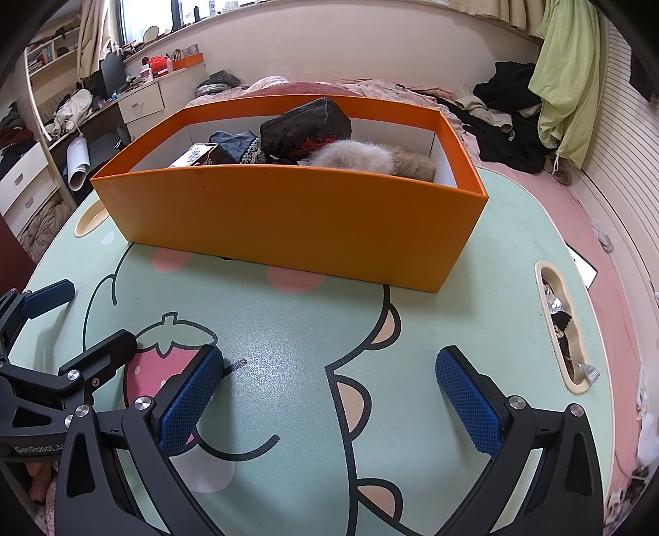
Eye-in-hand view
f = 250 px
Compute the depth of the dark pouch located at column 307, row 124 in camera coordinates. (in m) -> 0.139
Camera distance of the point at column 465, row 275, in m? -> 0.147
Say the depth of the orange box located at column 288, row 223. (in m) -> 0.121
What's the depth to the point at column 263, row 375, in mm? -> 114
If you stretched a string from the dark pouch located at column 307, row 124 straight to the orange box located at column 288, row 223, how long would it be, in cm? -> 7.3
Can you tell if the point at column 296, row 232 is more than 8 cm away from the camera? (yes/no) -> Yes.
